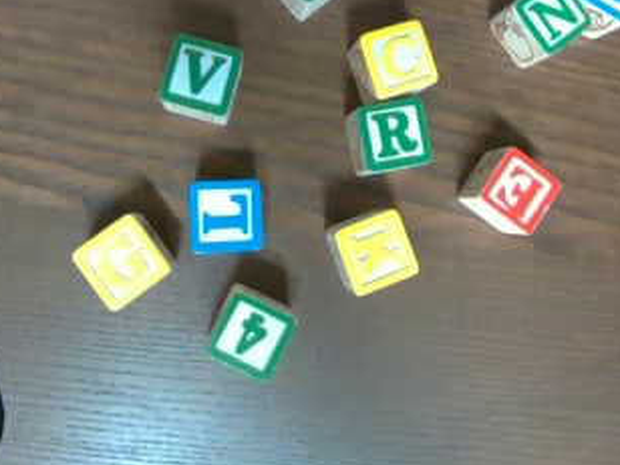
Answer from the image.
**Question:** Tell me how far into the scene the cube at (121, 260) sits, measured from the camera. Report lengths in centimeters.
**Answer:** 27.1 centimeters

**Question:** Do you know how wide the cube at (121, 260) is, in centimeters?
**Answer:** 3.3 centimeters

